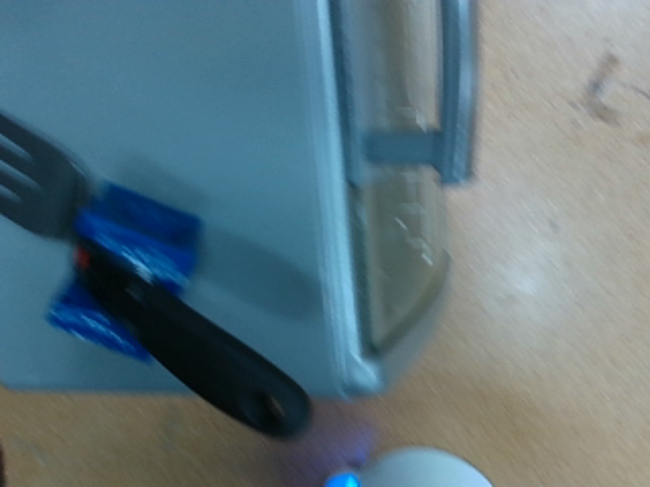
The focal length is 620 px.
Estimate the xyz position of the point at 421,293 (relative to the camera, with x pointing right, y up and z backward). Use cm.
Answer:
(4.8, -2.8, -34.4)

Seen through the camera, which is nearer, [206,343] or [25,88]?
[206,343]

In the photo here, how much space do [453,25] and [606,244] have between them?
1.038 feet

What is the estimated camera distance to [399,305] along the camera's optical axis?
317 millimetres

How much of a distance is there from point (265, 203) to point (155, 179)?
4.9cm

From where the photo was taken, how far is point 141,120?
259mm

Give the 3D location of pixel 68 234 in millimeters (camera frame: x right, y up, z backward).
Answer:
(-117, 4, -274)

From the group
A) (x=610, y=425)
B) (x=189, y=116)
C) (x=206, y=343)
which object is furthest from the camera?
(x=610, y=425)

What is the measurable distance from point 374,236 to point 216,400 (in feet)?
0.33

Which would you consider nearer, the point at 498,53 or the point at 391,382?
the point at 391,382

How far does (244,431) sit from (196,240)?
376 millimetres

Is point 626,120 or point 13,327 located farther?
point 626,120

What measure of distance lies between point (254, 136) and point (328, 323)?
0.09m

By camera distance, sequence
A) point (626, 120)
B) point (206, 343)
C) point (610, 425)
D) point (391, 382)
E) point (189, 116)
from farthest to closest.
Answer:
point (610, 425) > point (626, 120) > point (391, 382) > point (189, 116) > point (206, 343)

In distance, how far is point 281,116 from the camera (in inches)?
9.77

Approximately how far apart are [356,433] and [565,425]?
6.97 inches

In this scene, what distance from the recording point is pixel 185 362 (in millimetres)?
214

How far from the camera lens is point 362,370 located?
0.28m

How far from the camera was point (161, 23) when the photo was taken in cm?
24.7

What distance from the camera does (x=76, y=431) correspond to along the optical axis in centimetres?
61.6

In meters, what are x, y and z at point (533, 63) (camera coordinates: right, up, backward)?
(0.144, 0.130, -0.456)

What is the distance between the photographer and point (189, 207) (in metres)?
0.27

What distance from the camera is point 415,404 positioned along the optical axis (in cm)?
53.9
